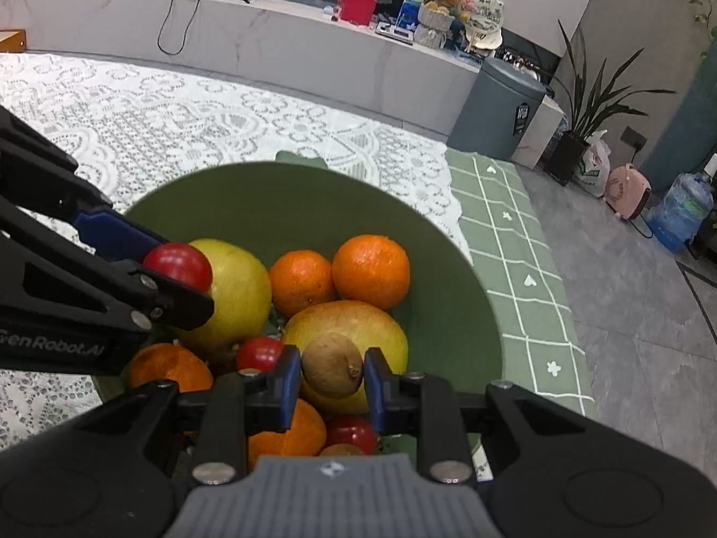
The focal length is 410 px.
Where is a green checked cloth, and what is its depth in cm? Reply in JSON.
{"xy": [517, 271], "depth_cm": 36.3}
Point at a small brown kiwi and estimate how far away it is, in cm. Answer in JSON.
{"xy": [332, 363], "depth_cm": 14.0}
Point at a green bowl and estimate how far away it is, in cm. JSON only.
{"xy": [272, 208], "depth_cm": 24.6}
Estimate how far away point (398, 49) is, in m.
1.34
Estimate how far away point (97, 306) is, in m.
0.09
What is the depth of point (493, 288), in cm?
33.8
